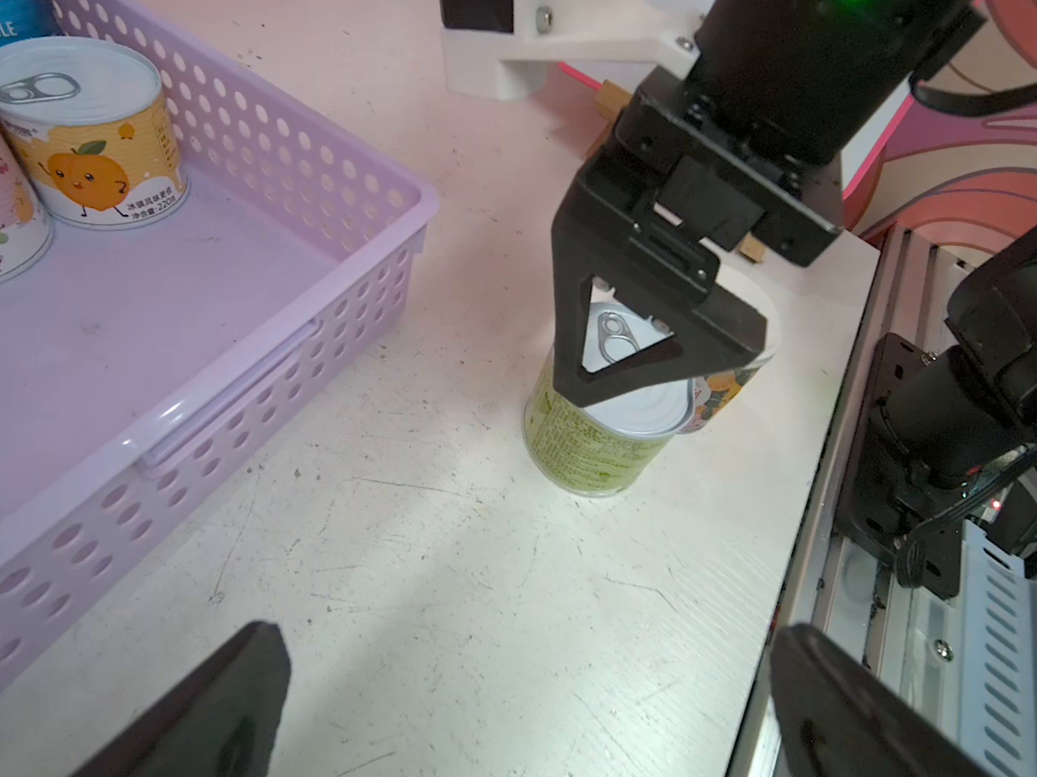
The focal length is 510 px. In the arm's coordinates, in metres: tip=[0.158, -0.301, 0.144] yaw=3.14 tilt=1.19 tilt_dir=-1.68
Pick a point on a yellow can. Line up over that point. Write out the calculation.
Yellow can: at (73, 94)
Spot straight below the gripper: (439, 743)
Offset right in the picture: about -0.215 m
Offset up in the picture: about 0.237 m
Picture right, in the arm's axes = (cos(yaw), sin(yaw)) = (cos(3.14), sin(3.14)) = (-1.000, 0.002)
Picture up, in the arm's axes = (-sin(yaw), cos(yaw)) = (-0.002, -1.000)
Move = offset right * picture right + offset up * picture up = -0.215 * (-1.000, 0.002) + 0.237 * (-0.002, -1.000) = (0.215, -0.237) m
Target = tip + move = (0.158, -0.301) + (0.215, -0.237) = (0.373, -0.538) m
Length of the move = sqrt(0.215^2 + (-0.237)^2) = 0.320 m
Lined up before moving (within 0.02 m)? 0.320 >= 0.02, so no
